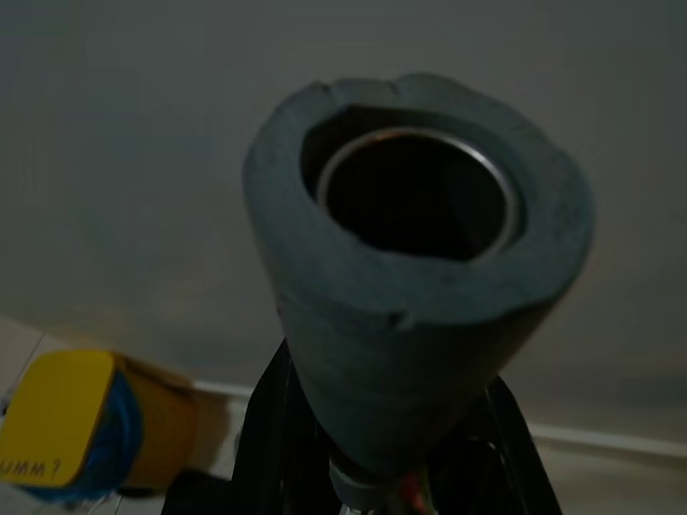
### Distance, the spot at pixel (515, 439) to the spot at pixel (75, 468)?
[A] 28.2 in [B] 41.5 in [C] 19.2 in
[A]

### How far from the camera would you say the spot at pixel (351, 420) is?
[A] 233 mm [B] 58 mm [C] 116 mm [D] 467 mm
[B]

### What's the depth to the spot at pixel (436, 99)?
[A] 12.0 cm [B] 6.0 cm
[B]

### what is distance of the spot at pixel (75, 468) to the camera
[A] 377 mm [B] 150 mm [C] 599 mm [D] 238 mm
[C]

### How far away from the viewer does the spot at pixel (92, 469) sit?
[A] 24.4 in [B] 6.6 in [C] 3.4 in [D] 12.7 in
[A]

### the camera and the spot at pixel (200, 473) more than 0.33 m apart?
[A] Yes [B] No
[A]

